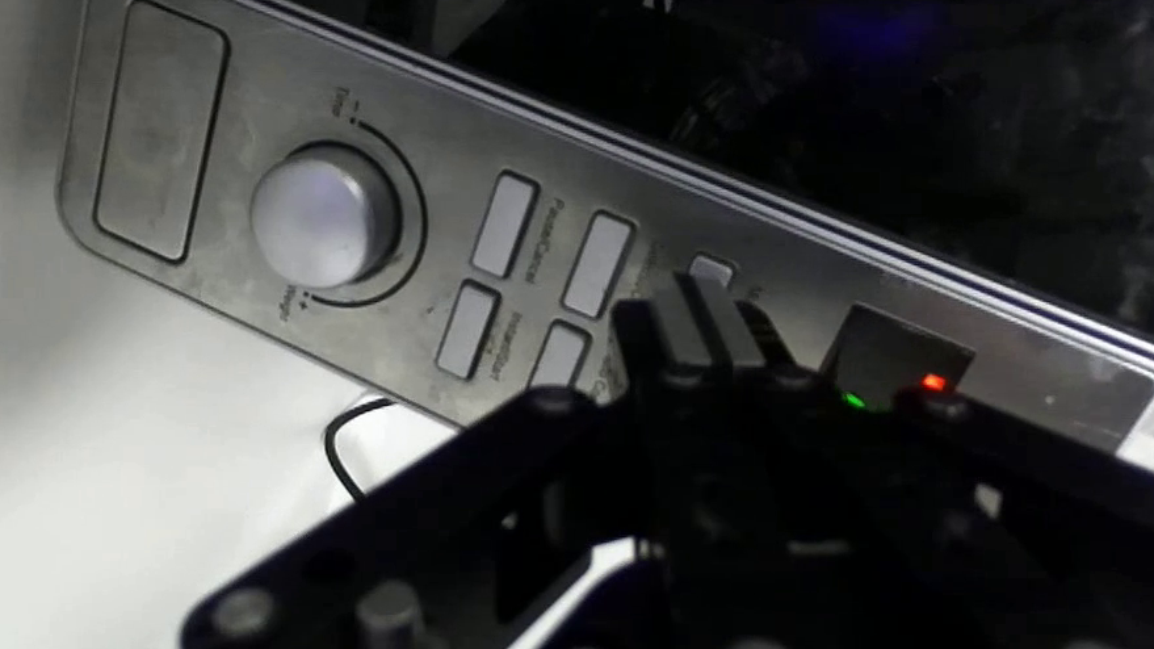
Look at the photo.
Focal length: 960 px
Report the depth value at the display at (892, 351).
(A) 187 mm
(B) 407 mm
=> A
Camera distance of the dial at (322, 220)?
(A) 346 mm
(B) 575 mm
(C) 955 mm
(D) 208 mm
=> D
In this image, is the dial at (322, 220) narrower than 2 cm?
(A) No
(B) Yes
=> A
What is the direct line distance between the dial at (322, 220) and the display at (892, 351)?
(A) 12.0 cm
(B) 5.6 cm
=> A
